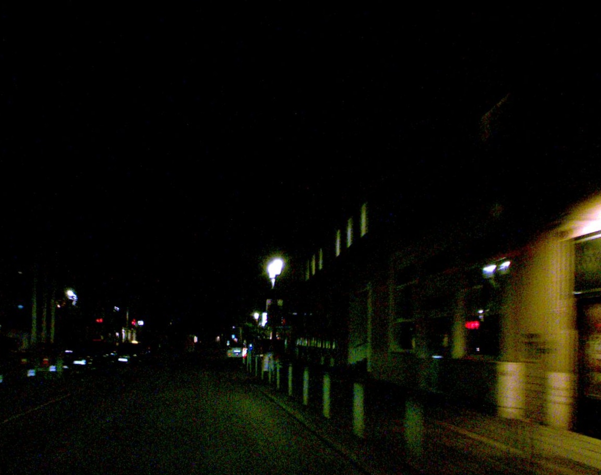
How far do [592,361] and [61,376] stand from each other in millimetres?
16224

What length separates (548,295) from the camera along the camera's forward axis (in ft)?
32.9

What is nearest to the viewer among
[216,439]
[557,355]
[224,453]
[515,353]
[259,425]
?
[224,453]

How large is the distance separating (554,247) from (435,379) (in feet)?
21.2

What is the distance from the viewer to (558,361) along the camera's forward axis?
938 centimetres

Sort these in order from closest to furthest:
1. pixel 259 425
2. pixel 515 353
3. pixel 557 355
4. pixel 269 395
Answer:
pixel 259 425 → pixel 557 355 → pixel 515 353 → pixel 269 395

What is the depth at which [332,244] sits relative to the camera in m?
30.0

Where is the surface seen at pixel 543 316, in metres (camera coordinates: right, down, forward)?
(4.16, 1.47, 10.13)

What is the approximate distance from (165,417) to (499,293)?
757 cm

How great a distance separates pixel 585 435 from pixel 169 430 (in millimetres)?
6494

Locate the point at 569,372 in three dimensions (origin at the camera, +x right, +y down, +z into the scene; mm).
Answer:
(4259, 2251, 9257)

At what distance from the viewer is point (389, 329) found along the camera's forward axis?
1873 centimetres

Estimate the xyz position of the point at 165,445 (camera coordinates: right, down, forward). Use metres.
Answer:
(-1.92, 2.89, 6.69)

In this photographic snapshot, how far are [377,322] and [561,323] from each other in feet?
35.6

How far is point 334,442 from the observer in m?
7.38

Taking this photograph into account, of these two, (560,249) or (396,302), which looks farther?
(396,302)

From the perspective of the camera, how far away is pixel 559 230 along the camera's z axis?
32.3 ft

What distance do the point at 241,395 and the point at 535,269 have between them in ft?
25.2

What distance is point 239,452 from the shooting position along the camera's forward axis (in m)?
6.55

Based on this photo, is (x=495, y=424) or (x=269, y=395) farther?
(x=269, y=395)

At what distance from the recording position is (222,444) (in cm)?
704

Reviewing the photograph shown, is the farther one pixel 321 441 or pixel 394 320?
pixel 394 320

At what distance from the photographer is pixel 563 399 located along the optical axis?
366 inches
